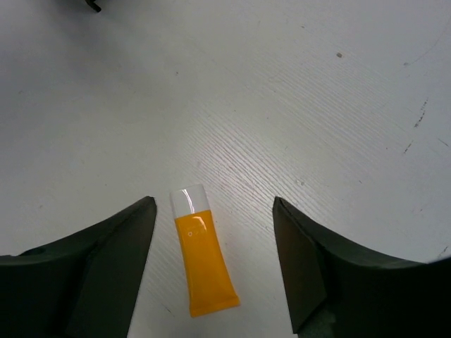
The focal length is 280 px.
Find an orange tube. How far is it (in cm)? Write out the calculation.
Position in the image: (201, 260)
Opposite edges: (181, 189), (216, 311)
Apparent size = √((216 - 181)² + (311 - 189)²) = 127 px
Actual size ≈ 11.5 cm
Depth = focal length × actual size / apparent size = 280 × 11.5 / 127 = 25.4 cm
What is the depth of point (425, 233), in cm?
26.0
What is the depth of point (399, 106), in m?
0.293
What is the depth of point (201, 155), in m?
0.291
